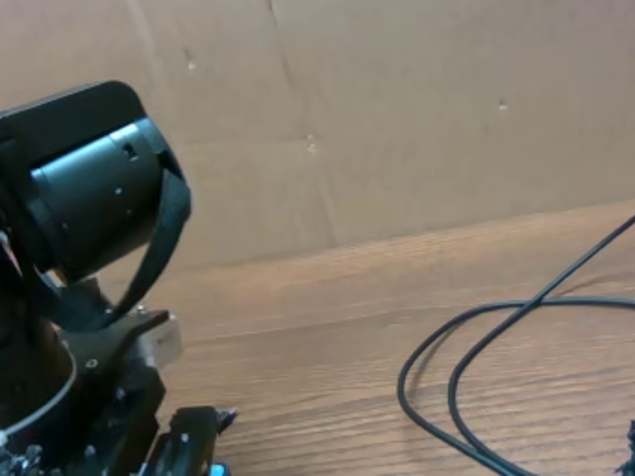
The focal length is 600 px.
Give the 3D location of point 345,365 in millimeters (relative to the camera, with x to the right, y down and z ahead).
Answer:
(22, 97, 452)

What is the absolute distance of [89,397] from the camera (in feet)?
0.86

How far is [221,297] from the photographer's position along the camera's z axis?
624 mm

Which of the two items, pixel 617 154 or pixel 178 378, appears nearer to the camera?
pixel 178 378

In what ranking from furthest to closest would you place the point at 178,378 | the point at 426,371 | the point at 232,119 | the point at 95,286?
the point at 232,119 → the point at 178,378 → the point at 426,371 → the point at 95,286

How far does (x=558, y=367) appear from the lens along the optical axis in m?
0.38

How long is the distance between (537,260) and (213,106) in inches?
14.05

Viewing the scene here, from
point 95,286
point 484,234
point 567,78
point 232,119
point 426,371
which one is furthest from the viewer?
point 232,119

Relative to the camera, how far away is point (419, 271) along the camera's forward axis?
1.821 ft

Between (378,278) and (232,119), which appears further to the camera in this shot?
(232,119)

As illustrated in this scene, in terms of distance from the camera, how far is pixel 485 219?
61.6 centimetres

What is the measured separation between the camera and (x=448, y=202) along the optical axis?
61.8cm

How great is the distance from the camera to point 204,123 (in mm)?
644

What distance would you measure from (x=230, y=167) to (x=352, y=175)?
0.13m

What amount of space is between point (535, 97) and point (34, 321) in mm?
477

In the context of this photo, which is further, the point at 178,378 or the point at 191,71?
the point at 191,71

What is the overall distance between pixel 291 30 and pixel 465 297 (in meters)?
0.30

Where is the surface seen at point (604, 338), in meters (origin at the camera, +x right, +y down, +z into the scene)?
(0.193, 0.067, 0.395)

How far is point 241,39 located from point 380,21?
0.453ft

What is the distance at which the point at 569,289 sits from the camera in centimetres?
46.1

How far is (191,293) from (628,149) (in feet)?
1.51

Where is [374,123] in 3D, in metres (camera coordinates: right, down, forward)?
(0.058, -0.114, 0.603)

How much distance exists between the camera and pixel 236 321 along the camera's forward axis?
567 millimetres
